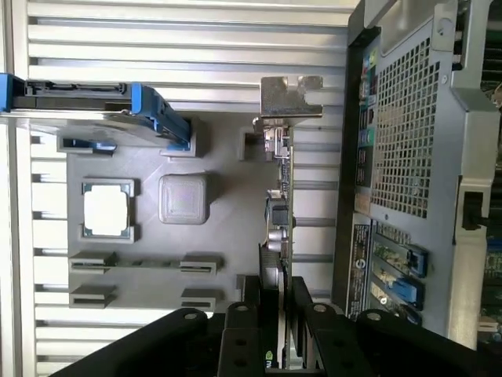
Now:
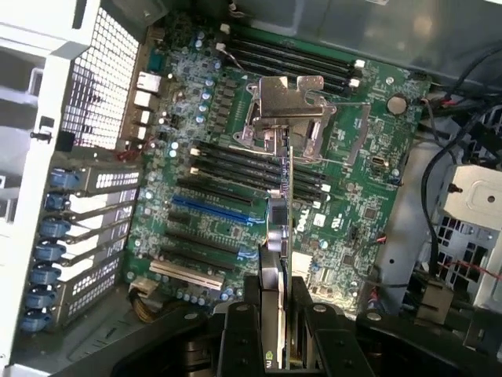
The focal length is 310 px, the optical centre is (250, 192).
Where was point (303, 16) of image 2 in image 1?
out of view
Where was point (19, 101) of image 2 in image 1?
[200, 170]
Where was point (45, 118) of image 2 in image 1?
[471, 194]
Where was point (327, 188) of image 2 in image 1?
out of view
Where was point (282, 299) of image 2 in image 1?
moved
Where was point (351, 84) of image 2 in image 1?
out of view
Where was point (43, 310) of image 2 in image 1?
out of view
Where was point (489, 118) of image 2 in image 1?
out of view
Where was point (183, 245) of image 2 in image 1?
hidden
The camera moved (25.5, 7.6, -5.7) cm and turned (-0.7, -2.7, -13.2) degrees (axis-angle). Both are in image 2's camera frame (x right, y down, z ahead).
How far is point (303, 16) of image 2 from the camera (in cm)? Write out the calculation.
Same point in image 1: out of view, so can't triangulate
Depth ≈ 29.1 cm
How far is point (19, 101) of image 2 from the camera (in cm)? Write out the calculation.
Same point in image 1: (200, 170)
Lens distortion: small
Without the rotation = (200, 170) rotated by (0.7, 2.7, 13.2) degrees = (221, 157)
Parallax in x = 221 - 19 = 202 px
Pixels from centre = 221 - 250 = -29 px
Depth = (focal length * move right - pixels from centre * move ahead) / parallax = (310 * 25.5 - (-29) * (-5.7)) / 202 = (7905 - 165.3) / 202 = 7739.7 / 202 = 38.3 cm
